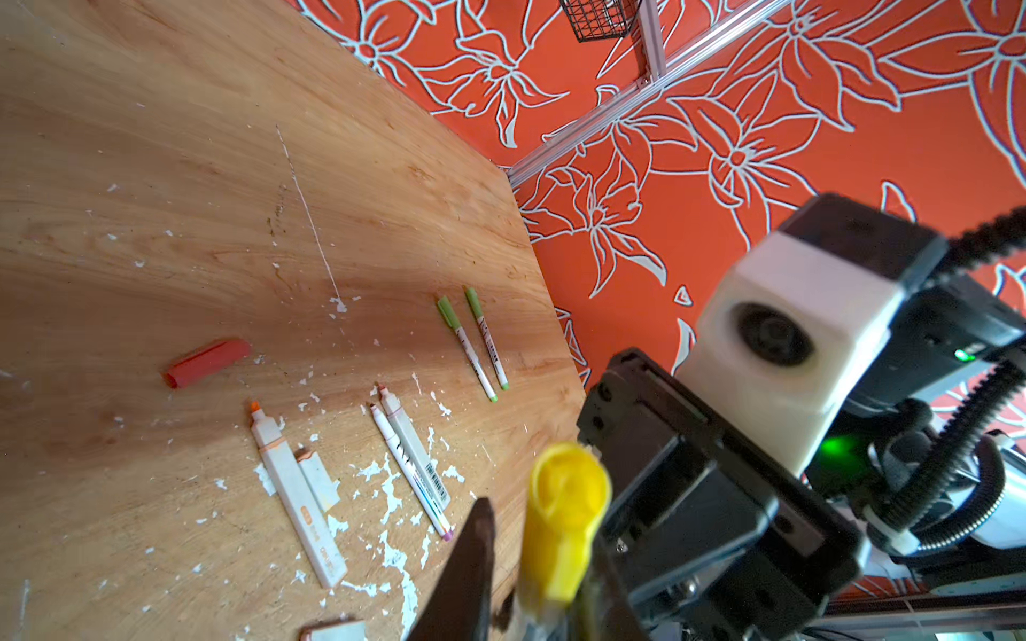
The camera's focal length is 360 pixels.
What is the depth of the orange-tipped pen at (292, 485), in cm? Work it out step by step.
Actual span ≈ 12.0 cm
Edges: (253, 402), (338, 582)
Apparent span = √((338 − 253)² + (582 − 402)²) = 199 px
Distance from the camera = focal length × actual span / apparent span = 360 × 12.0 / 199 = 21.7 cm
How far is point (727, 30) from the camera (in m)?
0.73
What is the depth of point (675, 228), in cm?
78.0
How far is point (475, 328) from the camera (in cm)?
49.9
